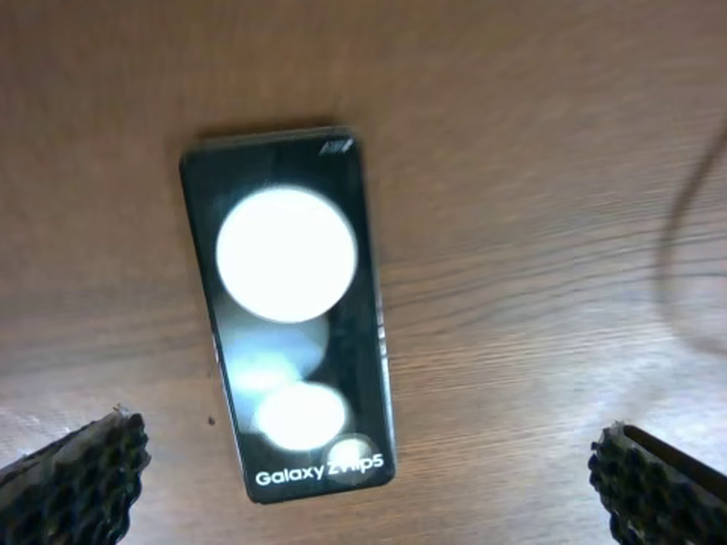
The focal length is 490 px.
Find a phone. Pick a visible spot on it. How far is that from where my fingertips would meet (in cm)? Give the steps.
Where the fingertips would meet: at (376, 447), depth ≈ 9.5 cm
Phone: at (270, 183), depth ≈ 20.2 cm
Ahead = object depth - fingertip depth = 20.2 - 9.5 = 10.7 cm
Right of the fingertips ≈ -4.4 cm
Down from the fingertips ≈ -7.0 cm
Total distance = √(ahead² + right² + down²) = √(10.7² + (-4.4)² + (-7.0)²) = 13.5 cm
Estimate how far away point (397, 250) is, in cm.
22.0
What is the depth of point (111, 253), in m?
0.206
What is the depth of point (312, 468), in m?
0.236
